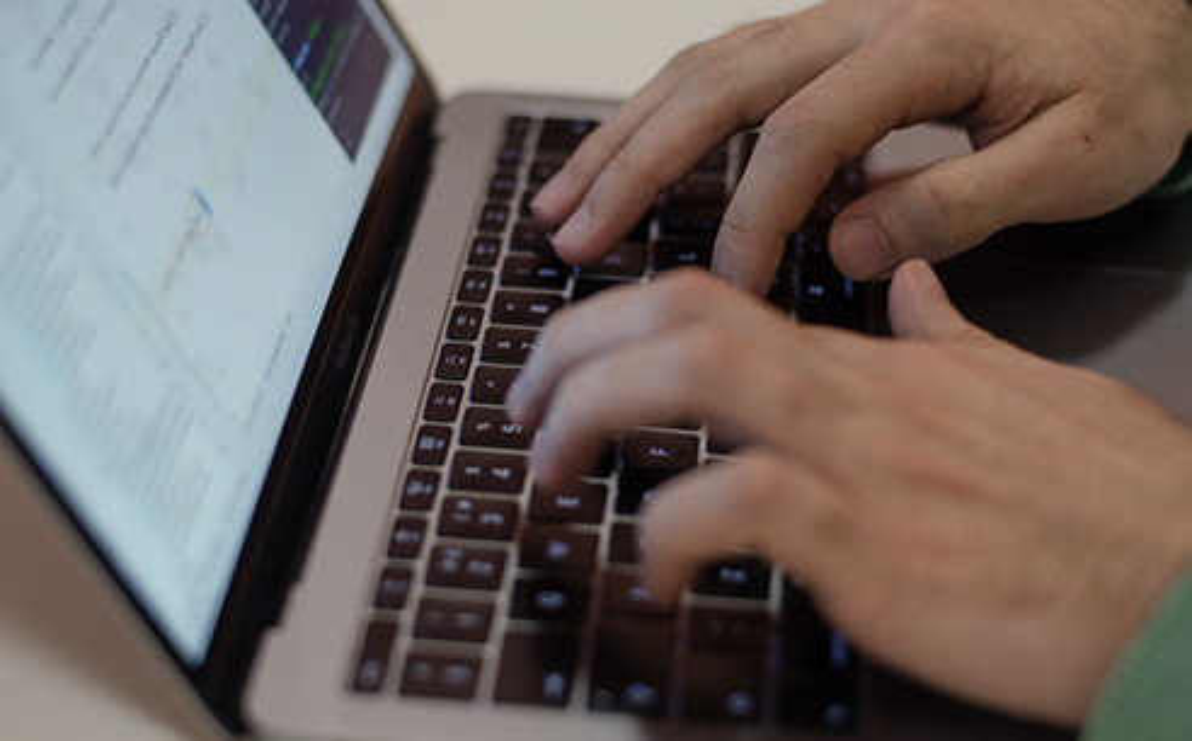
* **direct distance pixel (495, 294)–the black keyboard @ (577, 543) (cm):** 15.5
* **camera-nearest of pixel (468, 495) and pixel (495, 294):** pixel (468, 495)
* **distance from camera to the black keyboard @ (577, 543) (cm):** 51.0
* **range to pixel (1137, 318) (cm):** 59.5
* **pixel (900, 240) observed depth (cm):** 57.1
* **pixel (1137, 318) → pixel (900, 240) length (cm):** 12.4
